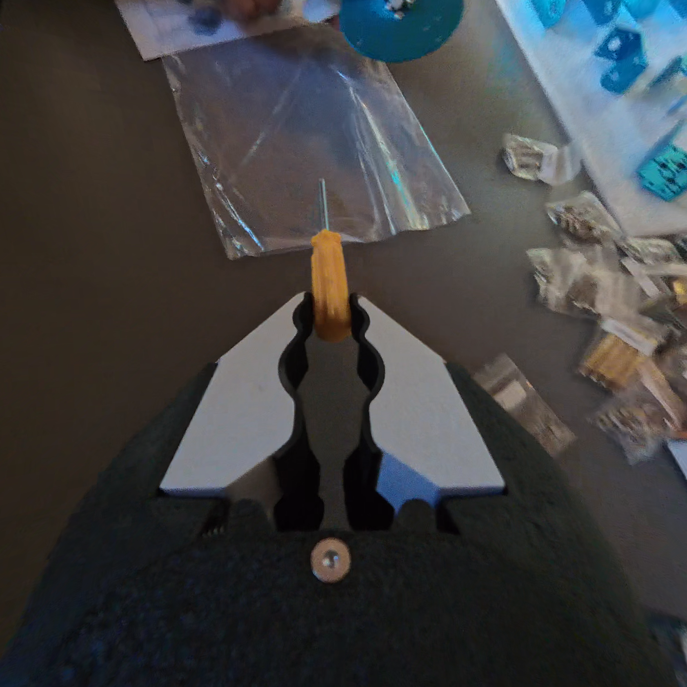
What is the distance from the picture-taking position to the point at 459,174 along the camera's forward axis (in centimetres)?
24.5

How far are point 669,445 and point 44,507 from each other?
337 millimetres

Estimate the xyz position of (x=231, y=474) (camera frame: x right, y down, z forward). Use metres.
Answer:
(-0.023, 0.026, 0.066)

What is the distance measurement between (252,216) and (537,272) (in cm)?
19.6

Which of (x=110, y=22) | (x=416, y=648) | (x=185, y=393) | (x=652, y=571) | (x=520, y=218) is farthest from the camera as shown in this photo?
(x=110, y=22)

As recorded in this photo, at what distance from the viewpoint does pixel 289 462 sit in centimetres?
7.1

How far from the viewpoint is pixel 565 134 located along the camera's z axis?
268 mm

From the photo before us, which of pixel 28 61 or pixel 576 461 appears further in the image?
pixel 28 61

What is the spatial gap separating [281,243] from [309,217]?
0.028 m

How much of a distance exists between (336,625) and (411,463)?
0.102ft

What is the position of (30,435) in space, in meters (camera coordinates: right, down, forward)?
(-0.162, 0.047, 0.168)

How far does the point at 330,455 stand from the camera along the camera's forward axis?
180 millimetres

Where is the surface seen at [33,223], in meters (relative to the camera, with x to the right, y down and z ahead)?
(-0.196, -0.076, 0.201)

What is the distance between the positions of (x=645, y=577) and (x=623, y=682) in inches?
7.88

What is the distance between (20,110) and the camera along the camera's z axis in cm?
22.5

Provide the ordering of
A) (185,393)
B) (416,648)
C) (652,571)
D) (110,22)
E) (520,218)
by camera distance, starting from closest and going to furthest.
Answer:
(416,648)
(185,393)
(652,571)
(520,218)
(110,22)

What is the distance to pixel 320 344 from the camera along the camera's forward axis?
19.7 centimetres

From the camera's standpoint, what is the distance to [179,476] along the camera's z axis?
0.215 ft

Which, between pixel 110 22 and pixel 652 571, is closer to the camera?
pixel 652 571

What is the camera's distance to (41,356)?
179mm

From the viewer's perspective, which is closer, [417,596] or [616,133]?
[417,596]

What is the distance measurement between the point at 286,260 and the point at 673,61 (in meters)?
0.364

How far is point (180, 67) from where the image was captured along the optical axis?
25.1 centimetres
